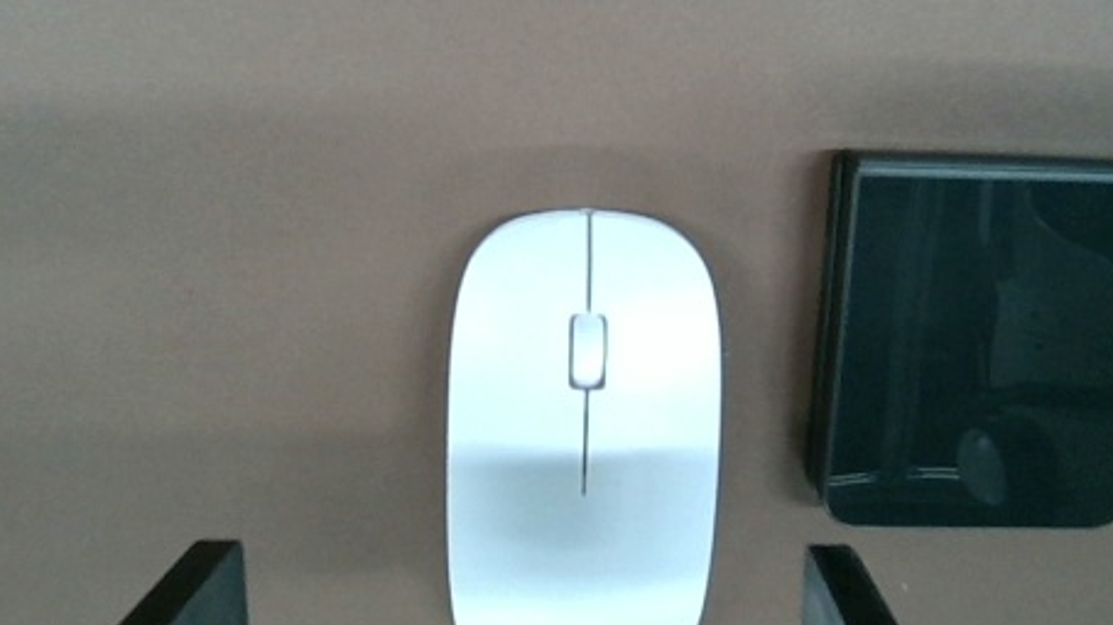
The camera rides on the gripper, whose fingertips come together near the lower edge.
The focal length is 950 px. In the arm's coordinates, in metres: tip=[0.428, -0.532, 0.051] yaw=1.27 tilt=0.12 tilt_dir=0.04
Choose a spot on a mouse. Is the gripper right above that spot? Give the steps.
Mouse: at (584, 442)
Spot straight below the gripper: (527, 504)
Gap right in the image ≈ 0.012 m
Gap up in the image ≈ 0.014 m
Image right, in the arm's axes = (cos(yaw), sin(yaw)) = (cos(1.27), sin(1.27)) = (0.296, 0.955)
Image up, in the arm's axes = (-sin(yaw), cos(yaw)) = (-0.955, 0.296)
Move = gap right × image right + gap up × image up = 0.012 × (0.296, 0.955) + 0.014 × (-0.955, 0.296) = (-0.010, 0.016) m
Goal = tip + move = (0.428, -0.532) + (-0.010, 0.016) = (0.418, -0.516) m
Distance to move = √((-0.010)² + 0.016²) = 0.019 m
Lined up (within 0.02 m)? 0.019 < 0.02, so yes
